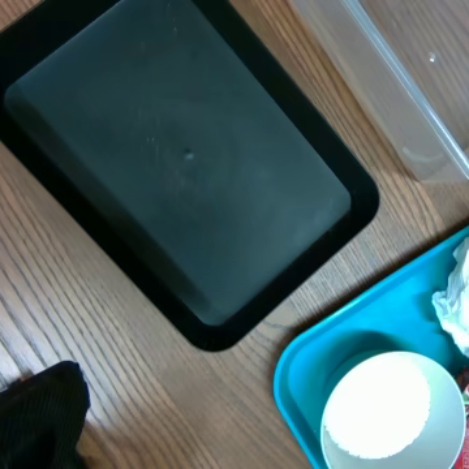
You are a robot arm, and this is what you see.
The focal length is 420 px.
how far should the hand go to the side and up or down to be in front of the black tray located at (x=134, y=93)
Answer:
0.123 m to the left, then 0.027 m up
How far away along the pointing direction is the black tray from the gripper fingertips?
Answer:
approx. 0.282 m
